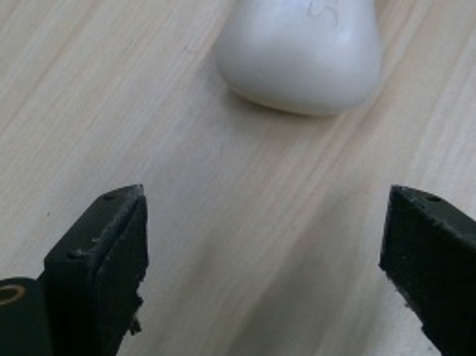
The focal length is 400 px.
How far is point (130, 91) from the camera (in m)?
0.15
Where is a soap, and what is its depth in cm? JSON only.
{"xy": [301, 37], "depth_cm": 11.5}
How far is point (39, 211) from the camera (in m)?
0.14
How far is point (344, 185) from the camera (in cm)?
13.7
